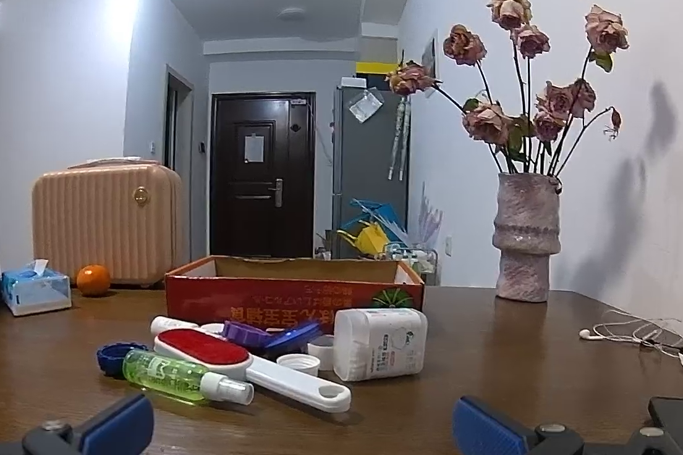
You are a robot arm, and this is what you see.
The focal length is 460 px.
How much is the width of the white jar?
(A) 9.1 centimetres (B) 1.9 centimetres (C) 5.4 centimetres (D) 3.2 centimetres

(A)

How far does the camera sit from the red cardboard box at column 294, row 286?
(A) 56.1 centimetres (B) 99.0 centimetres

(A)

Which is the far one, the green spray bottle or the tissue box at column 34, row 292?
(A) the green spray bottle (B) the tissue box

(B)

Please compare the white jar and the peach suitcase and say which is nearer to the camera.
(A) the white jar (B) the peach suitcase

(A)

Quick one: depth of the blue cap?
(A) 400.4 centimetres (B) 41.9 centimetres (C) 188.7 centimetres (D) 88.9 centimetres

(B)

Need depth of the red-and-white lint brush from the camera.
(A) 58.3 centimetres (B) 83.0 centimetres (C) 41.0 centimetres

(C)

